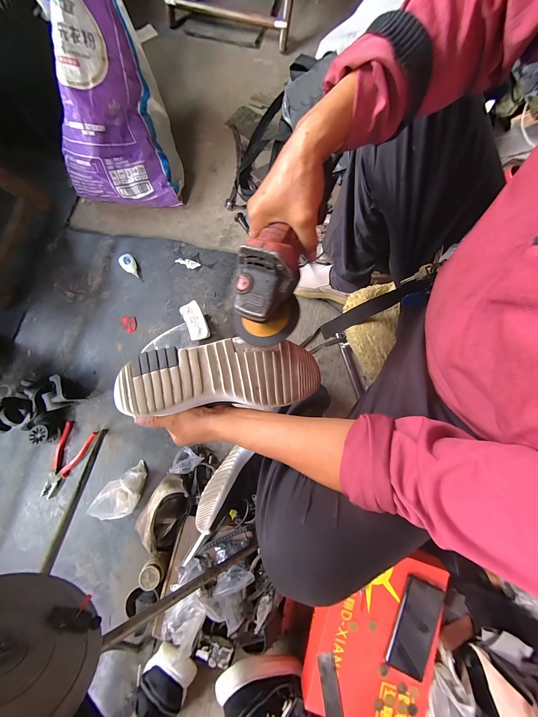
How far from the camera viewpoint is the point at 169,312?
0.764 m

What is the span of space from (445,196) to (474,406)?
0.291 metres

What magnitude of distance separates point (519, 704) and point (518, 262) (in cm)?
71.0

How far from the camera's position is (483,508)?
178 mm

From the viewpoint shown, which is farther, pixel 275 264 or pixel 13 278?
pixel 13 278

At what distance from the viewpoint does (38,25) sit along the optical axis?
24.04 inches

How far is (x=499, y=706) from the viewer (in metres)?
0.427

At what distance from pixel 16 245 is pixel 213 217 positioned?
577 millimetres

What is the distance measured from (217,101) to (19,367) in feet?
3.494

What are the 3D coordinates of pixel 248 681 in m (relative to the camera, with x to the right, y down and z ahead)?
(-0.038, 0.598, 0.469)

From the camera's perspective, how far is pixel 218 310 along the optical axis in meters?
0.775

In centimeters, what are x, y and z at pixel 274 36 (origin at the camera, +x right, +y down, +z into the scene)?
(2.1, -115.2, 90.5)

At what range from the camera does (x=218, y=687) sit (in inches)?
18.15

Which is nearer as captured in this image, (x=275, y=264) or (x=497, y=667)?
(x=275, y=264)

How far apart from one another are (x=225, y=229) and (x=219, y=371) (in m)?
0.666

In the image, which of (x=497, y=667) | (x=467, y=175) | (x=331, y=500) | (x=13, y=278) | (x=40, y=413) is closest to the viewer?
(x=331, y=500)

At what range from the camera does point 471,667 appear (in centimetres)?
48.2

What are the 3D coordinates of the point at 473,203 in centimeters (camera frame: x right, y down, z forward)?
(28.6, -21.7, 35.4)

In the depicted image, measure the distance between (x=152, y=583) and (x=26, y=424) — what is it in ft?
1.568

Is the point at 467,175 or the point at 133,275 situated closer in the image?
the point at 467,175

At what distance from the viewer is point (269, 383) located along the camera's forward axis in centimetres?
35.4

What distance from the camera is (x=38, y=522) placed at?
0.620 meters

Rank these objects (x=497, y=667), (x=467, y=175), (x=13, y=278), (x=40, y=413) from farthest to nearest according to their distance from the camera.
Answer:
(x=13, y=278) > (x=40, y=413) > (x=497, y=667) > (x=467, y=175)
